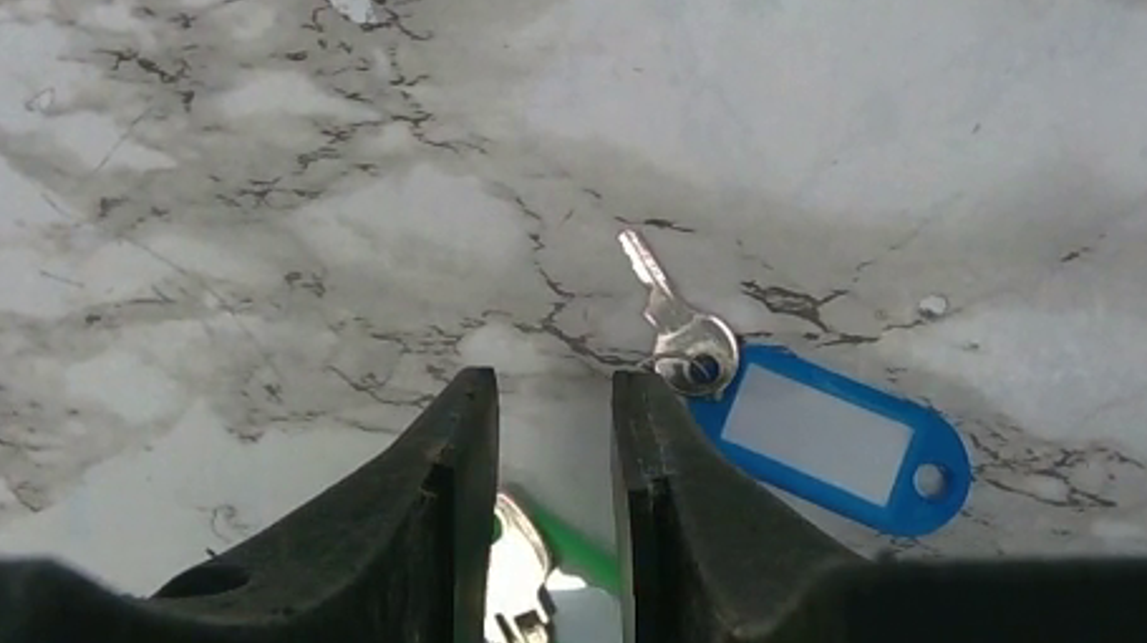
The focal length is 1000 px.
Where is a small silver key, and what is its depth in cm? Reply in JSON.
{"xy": [691, 356], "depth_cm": 17.5}
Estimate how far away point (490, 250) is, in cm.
18.2
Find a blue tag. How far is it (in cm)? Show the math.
Pixel: (865, 452)
Endpoints: (721, 396), (967, 494)
Size in the image = sqrt((967 - 721)**2 + (494 - 396)**2) = 265 px
Actual size ~ 4.4 cm
Distance = focal length * actual size / size in the image = 1000 * 4.4 / 265 = 16.6 cm
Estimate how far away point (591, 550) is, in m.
0.18
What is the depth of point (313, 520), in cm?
8.9
